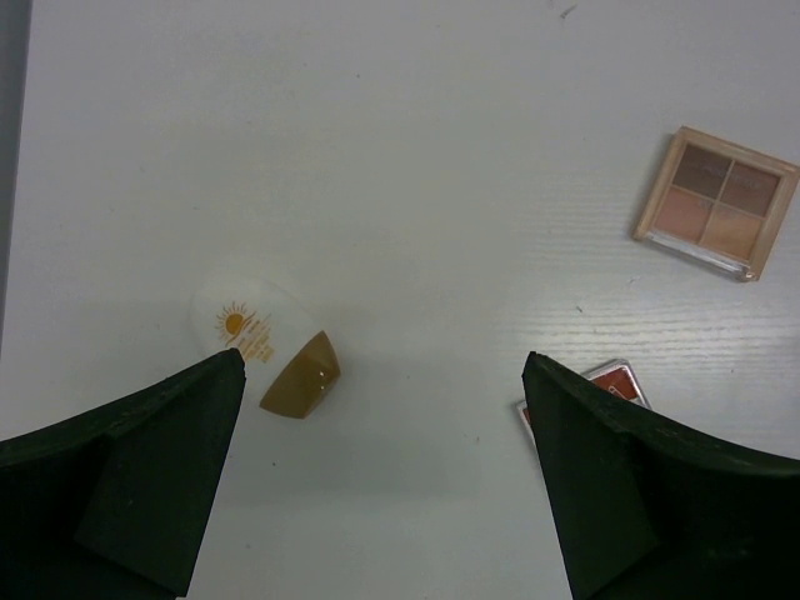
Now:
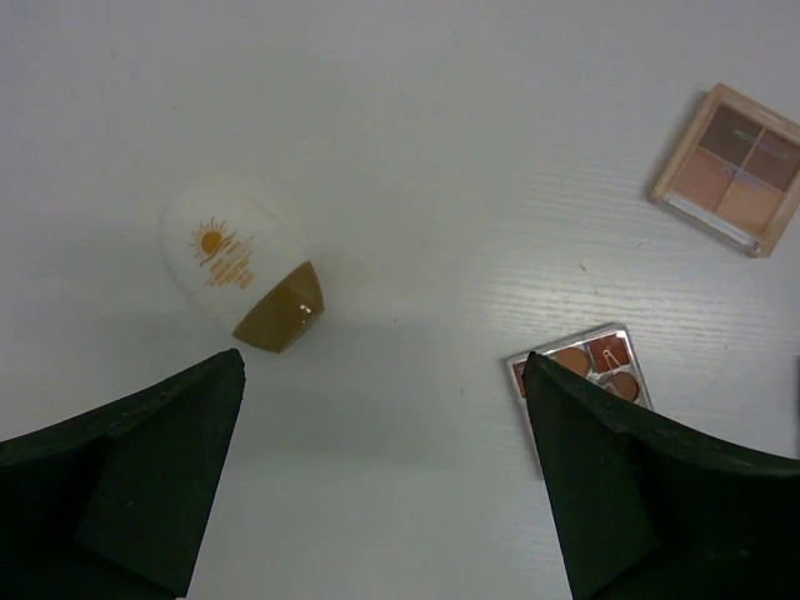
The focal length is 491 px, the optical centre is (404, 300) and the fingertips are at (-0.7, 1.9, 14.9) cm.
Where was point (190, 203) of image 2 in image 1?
[213, 290]
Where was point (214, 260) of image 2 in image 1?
[237, 340]
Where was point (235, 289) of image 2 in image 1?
[258, 363]
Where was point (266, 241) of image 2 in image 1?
[283, 317]
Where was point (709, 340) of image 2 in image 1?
[714, 366]
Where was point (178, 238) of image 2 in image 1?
[205, 322]
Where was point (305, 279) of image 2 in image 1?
[321, 347]
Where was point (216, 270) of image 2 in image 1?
[240, 348]
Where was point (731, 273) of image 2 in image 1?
[725, 299]
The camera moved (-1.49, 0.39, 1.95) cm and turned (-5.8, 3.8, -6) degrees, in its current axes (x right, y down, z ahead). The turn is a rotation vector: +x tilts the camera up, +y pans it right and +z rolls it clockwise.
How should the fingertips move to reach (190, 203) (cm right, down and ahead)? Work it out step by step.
Match in image 1: (213, 290)
Lens distortion: small
Corrected for the turn = (213, 290) rotated by (5.8, -3.8, 6) degrees = (177, 217)
Disparity in y = 217 − 203 = 14 px
Pixels from centre = 217 − 300 = -83 px
Depth = (focal length × move down − pixels from centre × move ahead) / disparity = (491 × 0.39 − (-83) × 1.95) / 14 = (191.49 − (-161.85)) / 14 = 353.34 / 14 = 25.2 cm
Right of the camera ≈ -11.1 cm
Down from the camera ≈ -5.1 cm
From the fingertips = (right, down, depth) − fingertips = (-11.1, -5.1, 25.2) − (-0.7, 1.9, 14.9) = (-10.4, -7.0, 10.3) cm
If I closed now, would that point be between the fingertips? no
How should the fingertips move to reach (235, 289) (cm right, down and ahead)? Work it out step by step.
Match in image 1: (258, 363)
Lens distortion: small
Corrected for the turn = (258, 363) rotated by (5.8, -3.8, 6) degrees = (220, 296)
Disparity in x = 220 − 235 = -15 px
Pixels from centre = 220 − 404 = -184 px
Depth = (focal length × move right − pixels from centre × move ahead) / disparity = (491 × (-1.49) − (-184) × 1.95) / (-15) = (-731.59 − (-358.8)) / (-15) = -372.79 / (-15) = 24.9 cm
Right of the camera = (x − centre x) × depth / focal length = (235 − 404) × 24.9 / 491 = -8.6 cm
Down from the camera = (y − centre y) × depth / focal length = (289 − 300) × 24.9 / 491 = -0.6 cm
From the fingertips = (right, down, depth) − fingertips = (-8.6, -0.6, 24.9) − (-0.7, 1.9, 14.9) = (-7.9, -2.5, 10.0) cm
If I closed now, would that point be between the fingertips? no
